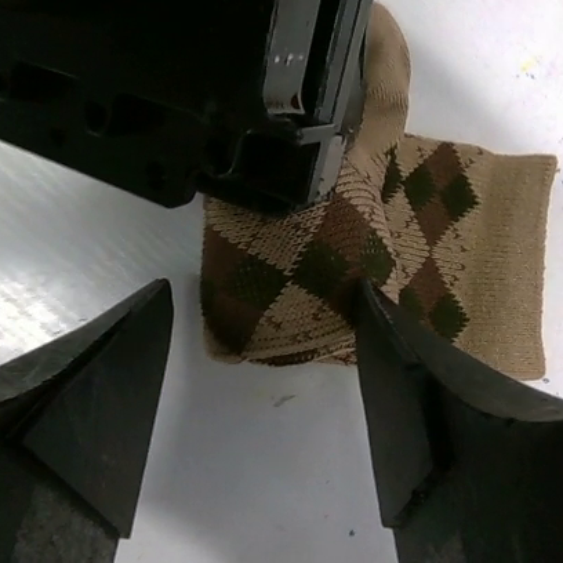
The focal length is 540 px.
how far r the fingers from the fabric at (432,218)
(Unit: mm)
66 millimeters.
